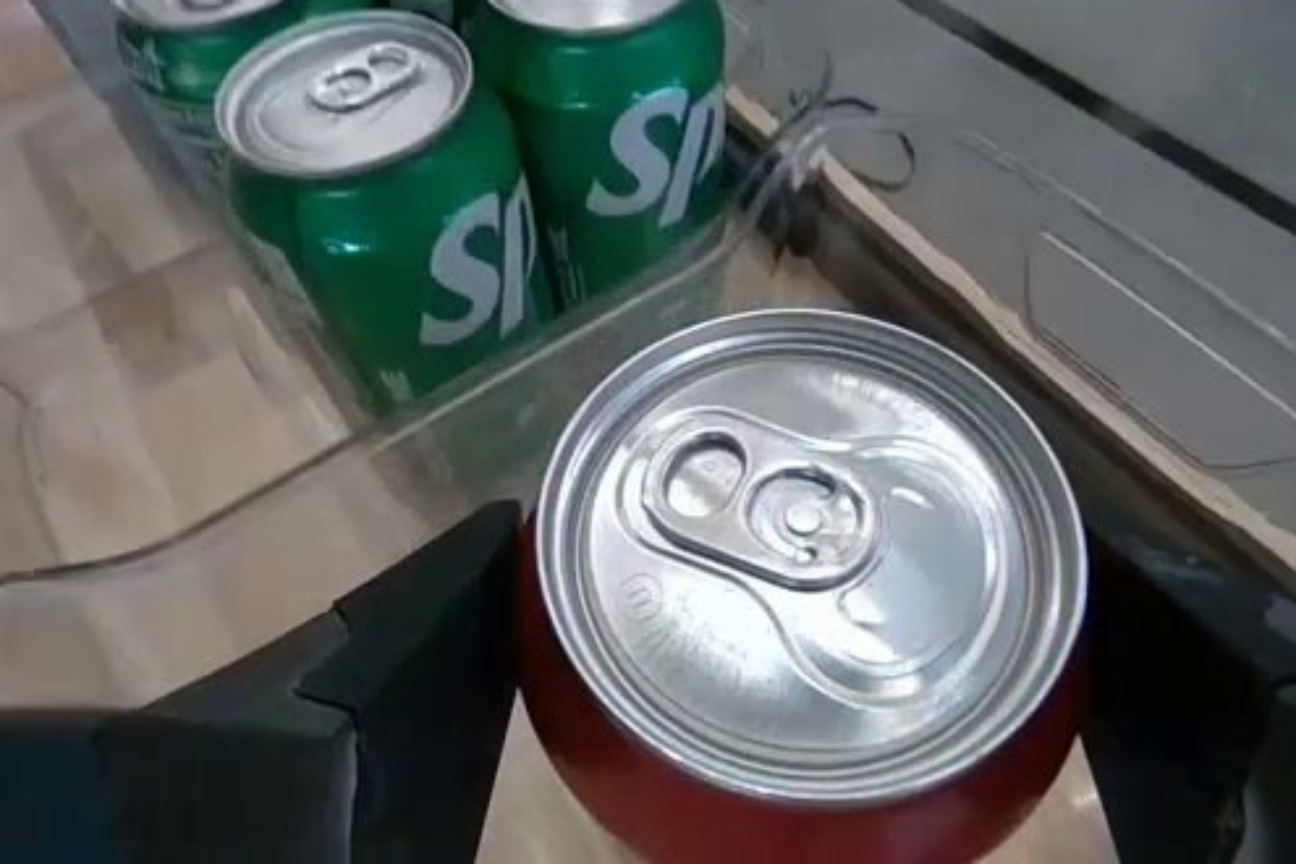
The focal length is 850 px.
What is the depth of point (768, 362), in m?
0.099
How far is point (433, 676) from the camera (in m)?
0.073
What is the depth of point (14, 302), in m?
0.318
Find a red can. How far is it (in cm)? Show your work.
Position in the image: (805, 566)
Opposite edges: (522, 587), (1085, 587)
Size in the image = 1085 - 522 = 563 px
Real size ~ 5.7 cm
Distance from the camera = focal length * real size / size in the image = 850 * 5.7 / 563 = 8.6 cm
